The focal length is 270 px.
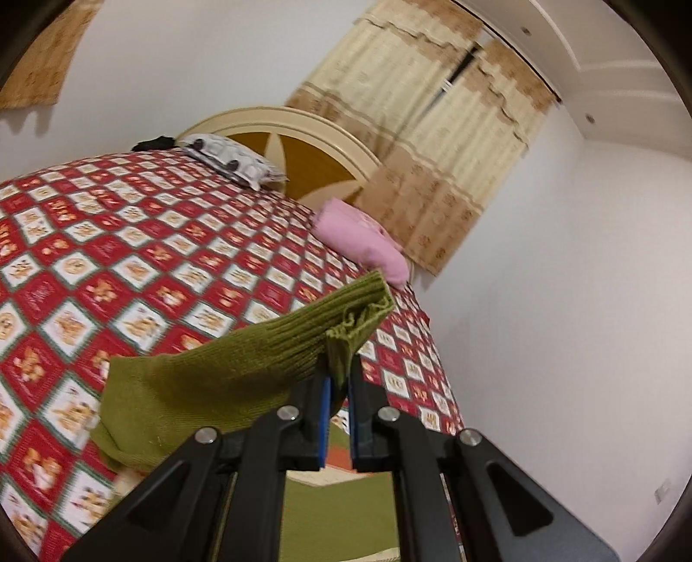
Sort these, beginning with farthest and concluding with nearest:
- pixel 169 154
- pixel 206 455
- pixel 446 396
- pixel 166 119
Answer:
pixel 166 119, pixel 169 154, pixel 446 396, pixel 206 455

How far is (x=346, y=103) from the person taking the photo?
1320 mm

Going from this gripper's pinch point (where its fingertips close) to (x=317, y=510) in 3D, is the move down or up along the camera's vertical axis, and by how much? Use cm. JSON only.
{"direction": "down", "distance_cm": 22.7}

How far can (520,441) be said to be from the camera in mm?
1018

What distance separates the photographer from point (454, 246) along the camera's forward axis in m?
1.721

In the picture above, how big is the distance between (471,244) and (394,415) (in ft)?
6.451

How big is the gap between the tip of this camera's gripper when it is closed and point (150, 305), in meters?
0.373

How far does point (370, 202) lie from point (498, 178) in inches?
37.96

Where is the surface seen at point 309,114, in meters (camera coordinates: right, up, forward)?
(-0.174, 1.088, 1.334)

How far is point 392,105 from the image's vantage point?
132.8cm

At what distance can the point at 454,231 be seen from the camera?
166.4 centimetres

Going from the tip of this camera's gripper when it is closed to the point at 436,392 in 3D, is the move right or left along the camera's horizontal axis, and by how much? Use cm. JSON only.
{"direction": "right", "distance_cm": 27.6}

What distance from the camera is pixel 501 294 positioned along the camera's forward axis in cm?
168.7

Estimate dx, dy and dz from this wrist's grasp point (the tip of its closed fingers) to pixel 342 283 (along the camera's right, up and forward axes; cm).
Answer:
(1.6, 7.0, 78.8)

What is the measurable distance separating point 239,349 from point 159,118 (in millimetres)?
2091

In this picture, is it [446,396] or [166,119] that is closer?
[446,396]

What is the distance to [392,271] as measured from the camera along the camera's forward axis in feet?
4.129

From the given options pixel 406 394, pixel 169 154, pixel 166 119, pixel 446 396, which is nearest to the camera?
pixel 406 394

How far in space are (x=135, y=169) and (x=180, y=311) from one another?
716mm

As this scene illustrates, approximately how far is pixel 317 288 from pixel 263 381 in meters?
0.652

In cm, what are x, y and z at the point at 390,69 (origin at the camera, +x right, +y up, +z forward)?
(33.4, 141.6, 119.3)

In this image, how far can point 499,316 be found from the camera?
5.310ft

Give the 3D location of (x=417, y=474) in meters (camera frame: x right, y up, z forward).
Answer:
(0.019, -0.043, 0.051)

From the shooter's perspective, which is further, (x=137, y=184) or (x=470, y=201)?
(x=470, y=201)

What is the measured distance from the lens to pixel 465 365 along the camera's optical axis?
1.731 metres

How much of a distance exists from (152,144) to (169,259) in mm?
1342

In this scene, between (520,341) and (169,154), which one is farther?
(520,341)
